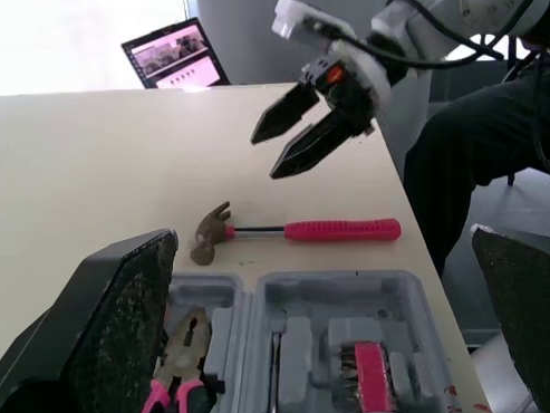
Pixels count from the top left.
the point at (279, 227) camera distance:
0.390 m
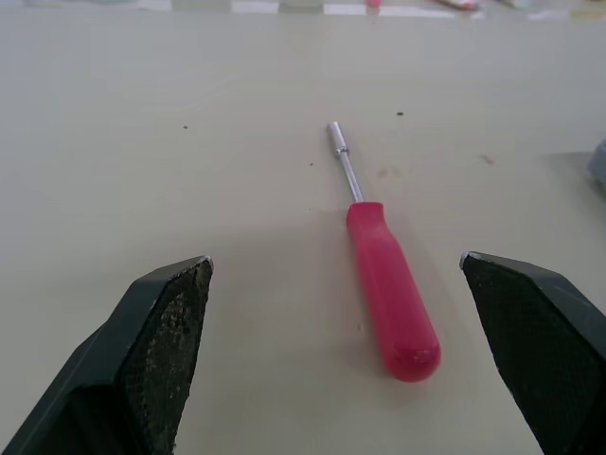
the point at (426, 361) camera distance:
0.127 m
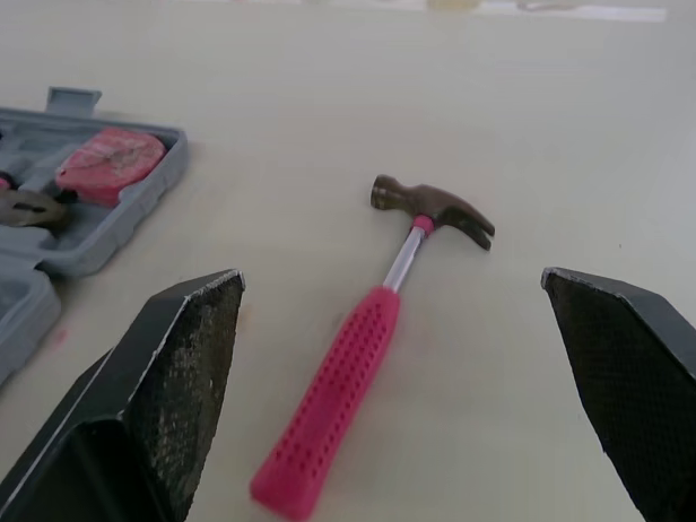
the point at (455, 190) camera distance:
0.257 m
